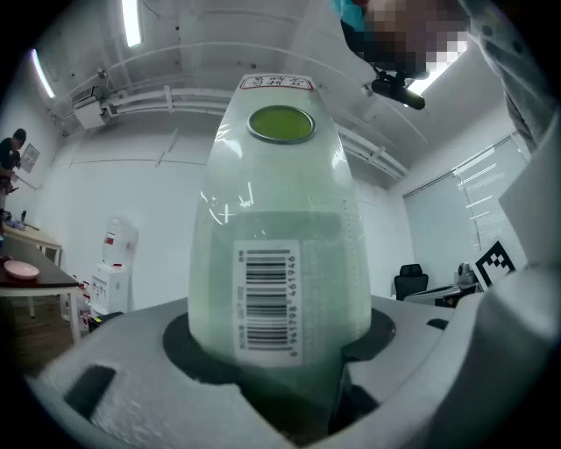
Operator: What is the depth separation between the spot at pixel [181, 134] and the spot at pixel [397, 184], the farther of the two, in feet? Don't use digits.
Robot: Three feet
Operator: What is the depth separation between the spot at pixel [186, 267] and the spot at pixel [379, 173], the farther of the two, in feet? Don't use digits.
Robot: Five feet
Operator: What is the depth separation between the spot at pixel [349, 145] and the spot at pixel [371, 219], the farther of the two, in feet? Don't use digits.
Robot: One foot
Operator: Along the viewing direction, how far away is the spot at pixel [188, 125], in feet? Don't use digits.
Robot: Five feet
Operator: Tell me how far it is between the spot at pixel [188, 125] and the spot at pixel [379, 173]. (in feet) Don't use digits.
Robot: Thirteen feet
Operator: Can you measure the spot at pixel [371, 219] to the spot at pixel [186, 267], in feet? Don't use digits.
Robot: Nine feet
